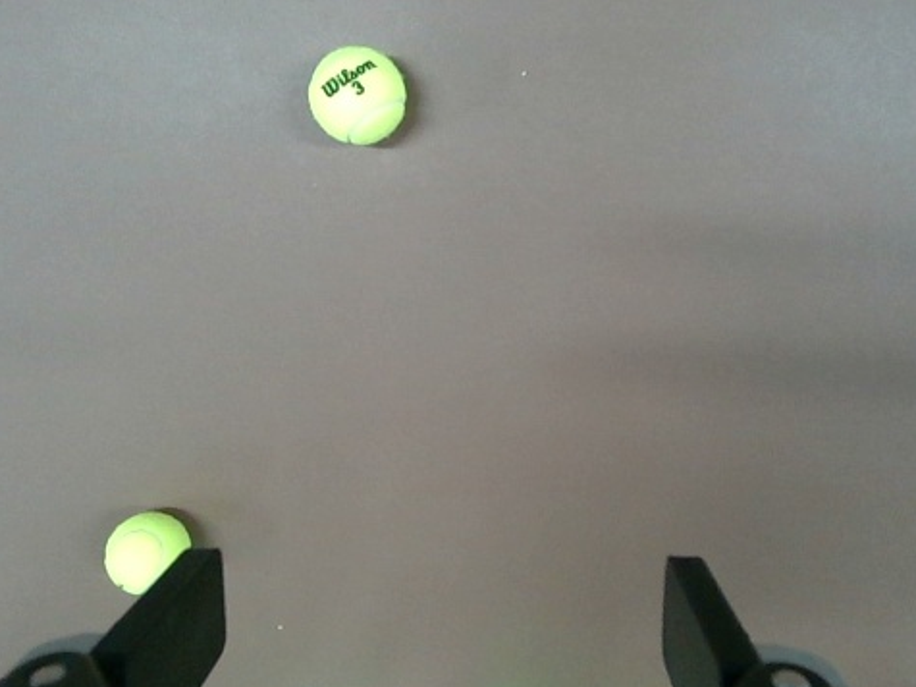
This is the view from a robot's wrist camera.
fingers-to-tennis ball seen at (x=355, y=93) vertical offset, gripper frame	Up: 7.2 inches
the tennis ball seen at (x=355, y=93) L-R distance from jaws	Left: 3.3 inches
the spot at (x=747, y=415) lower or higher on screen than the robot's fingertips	Higher
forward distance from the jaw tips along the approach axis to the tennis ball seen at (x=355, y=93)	14.5 inches
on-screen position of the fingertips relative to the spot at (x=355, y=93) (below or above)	Below
